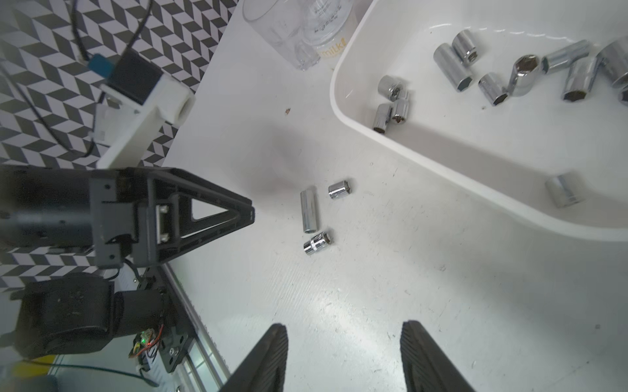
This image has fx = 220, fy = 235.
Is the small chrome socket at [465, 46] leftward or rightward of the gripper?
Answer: Right.
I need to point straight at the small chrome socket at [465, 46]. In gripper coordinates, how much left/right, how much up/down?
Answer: 5.0 in to the right; 4.7 in up.
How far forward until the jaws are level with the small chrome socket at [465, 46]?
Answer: 7.3 in.
